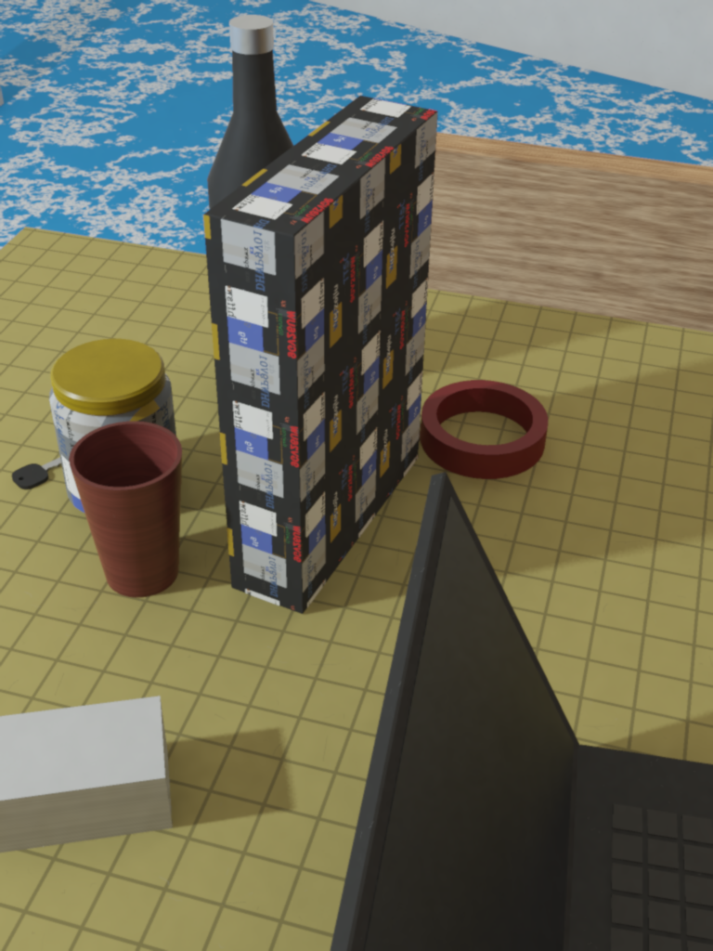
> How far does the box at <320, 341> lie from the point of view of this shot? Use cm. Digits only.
68.1
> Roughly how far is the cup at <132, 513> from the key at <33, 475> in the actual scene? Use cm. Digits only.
18.7
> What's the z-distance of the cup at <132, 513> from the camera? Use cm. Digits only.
73.9
